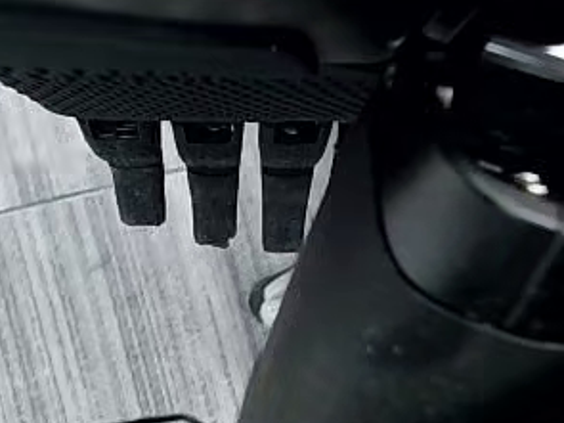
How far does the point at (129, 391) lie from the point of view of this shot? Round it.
59 cm
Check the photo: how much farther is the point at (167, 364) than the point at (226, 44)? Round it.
54 cm
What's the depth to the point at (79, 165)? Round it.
60 cm
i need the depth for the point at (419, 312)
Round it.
6 cm
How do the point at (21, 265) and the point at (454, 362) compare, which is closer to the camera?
The point at (454, 362)
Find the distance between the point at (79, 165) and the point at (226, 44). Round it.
58 cm
